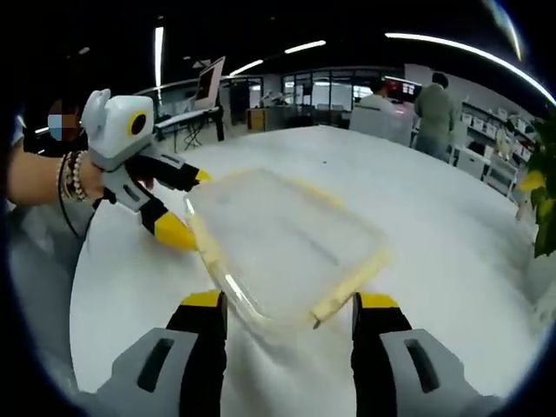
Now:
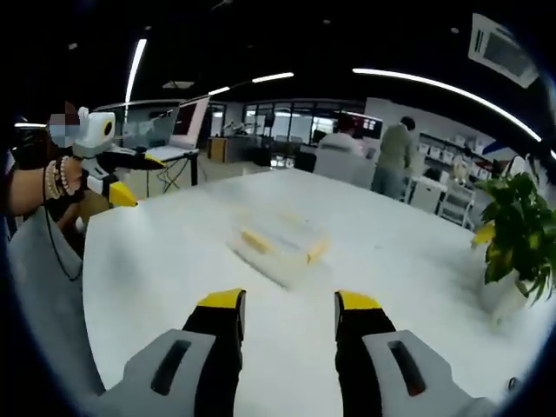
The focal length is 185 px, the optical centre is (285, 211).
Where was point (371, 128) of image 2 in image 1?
[411, 92]
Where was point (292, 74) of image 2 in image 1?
[324, 42]
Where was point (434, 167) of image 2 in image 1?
[478, 140]
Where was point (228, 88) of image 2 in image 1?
[261, 61]
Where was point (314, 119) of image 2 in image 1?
[355, 88]
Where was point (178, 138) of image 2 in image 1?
[201, 102]
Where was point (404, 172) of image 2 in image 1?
[447, 140]
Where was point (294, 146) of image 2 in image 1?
[335, 114]
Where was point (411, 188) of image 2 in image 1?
[454, 157]
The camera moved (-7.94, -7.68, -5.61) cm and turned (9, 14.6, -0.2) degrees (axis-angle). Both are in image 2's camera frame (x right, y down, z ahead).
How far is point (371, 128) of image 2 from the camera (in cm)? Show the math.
Match in image 1: (411, 92)
Lens distortion: too large to triangulate
Depth ≈ 279.0 cm
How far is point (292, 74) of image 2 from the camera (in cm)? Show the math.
Match in image 1: (324, 42)
Lens distortion: too large to triangulate
Depth ≈ 405.1 cm
